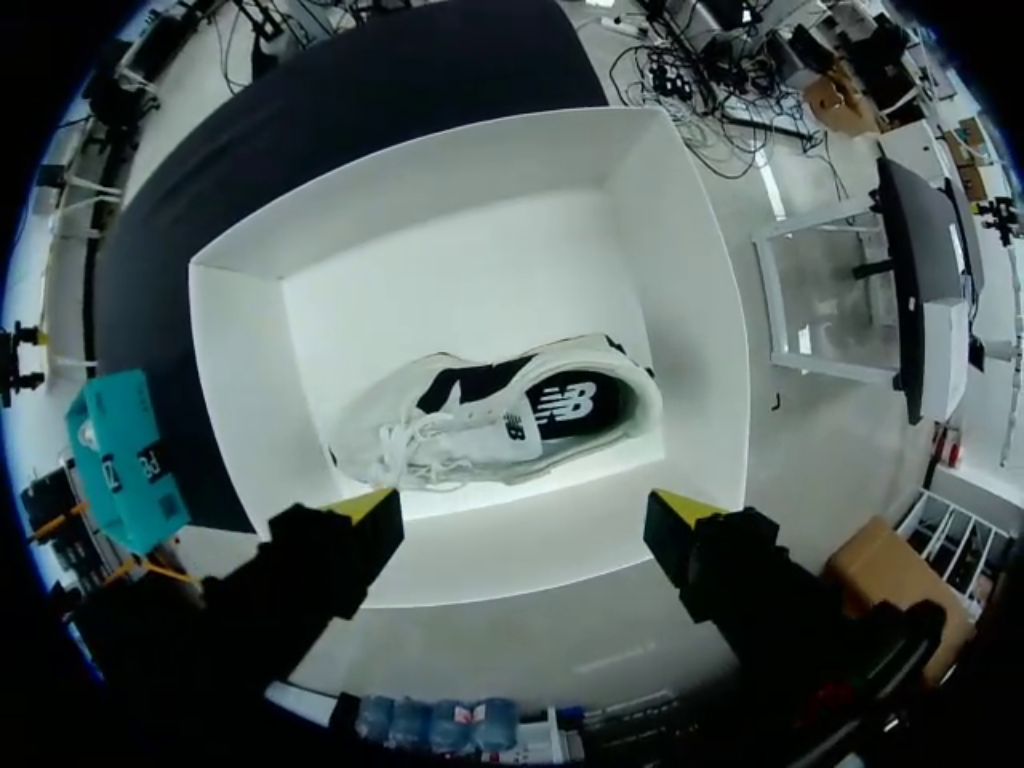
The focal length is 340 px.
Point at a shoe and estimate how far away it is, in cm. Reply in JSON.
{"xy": [453, 423], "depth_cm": 23.6}
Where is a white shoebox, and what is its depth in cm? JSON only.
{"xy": [488, 240], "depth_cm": 30.1}
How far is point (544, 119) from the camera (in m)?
0.164
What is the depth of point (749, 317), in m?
1.100
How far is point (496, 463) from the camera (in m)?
0.250
